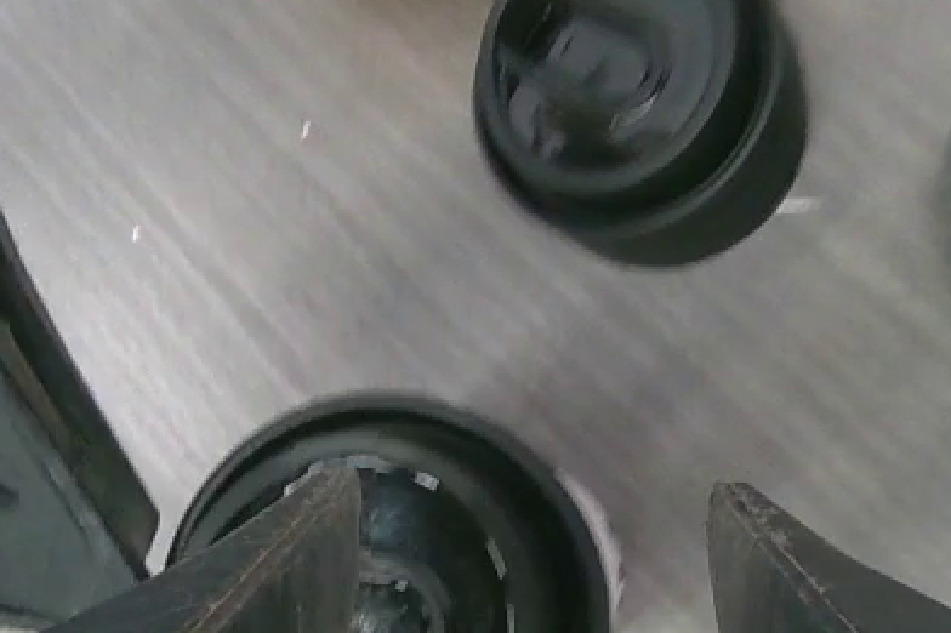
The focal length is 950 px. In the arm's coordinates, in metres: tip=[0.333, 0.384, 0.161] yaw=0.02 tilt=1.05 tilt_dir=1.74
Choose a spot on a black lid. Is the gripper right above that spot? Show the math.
Black lid: pixel (636, 81)
Going straight down, the gripper lands at: (567, 509)
Gap right in the image ≈ 0.005 m
Gap up in the image ≈ 0.111 m
Image right, in the arm's axes = (cos(yaw), sin(yaw)) = (cos(0.02), sin(0.02)) = (1.000, 0.020)
Image up, in the arm's axes = (-sin(yaw), cos(yaw)) = (-0.020, 1.000)
Move = gap right × image right + gap up × image up = 0.005 × (1.000, 0.020) + 0.111 × (-0.020, 1.000) = (0.003, 0.111) m
Target = tip + move = (0.333, 0.384) + (0.003, 0.111) = (0.336, 0.495) m
Length of the move = √(0.003² + 0.111²) = 0.111 m
Lined up (within 0.02 m)? 0.111 ≥ 0.02, so no
